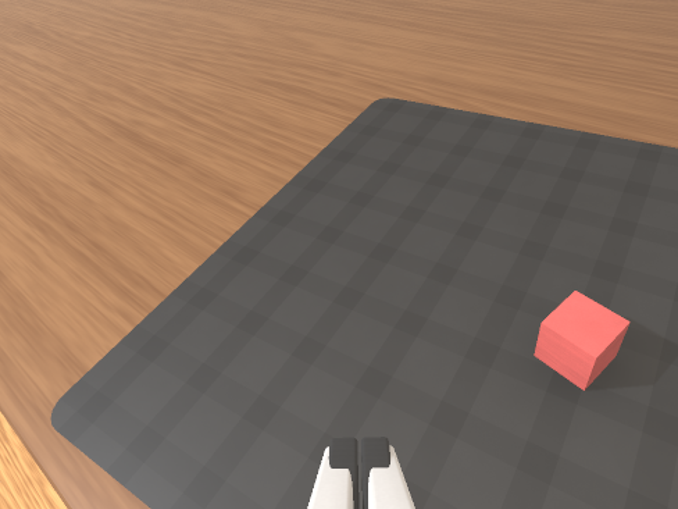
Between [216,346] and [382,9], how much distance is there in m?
0.610

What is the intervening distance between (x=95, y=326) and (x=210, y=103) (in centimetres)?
32.9

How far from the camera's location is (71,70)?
2.435 feet

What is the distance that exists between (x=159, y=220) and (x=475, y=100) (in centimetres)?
33.8

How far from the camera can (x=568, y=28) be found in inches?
23.99

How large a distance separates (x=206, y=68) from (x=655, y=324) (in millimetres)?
604

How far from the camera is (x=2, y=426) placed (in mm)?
1274

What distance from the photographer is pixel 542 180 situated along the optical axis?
16.22 inches

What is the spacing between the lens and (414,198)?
419 millimetres

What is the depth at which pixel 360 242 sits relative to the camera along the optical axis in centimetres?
39.0

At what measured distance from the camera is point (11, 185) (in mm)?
529

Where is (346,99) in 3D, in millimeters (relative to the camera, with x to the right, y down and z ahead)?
(9, -175, 560)

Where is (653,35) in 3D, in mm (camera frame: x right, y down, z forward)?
(363, -252, 566)

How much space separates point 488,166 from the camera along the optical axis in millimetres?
435
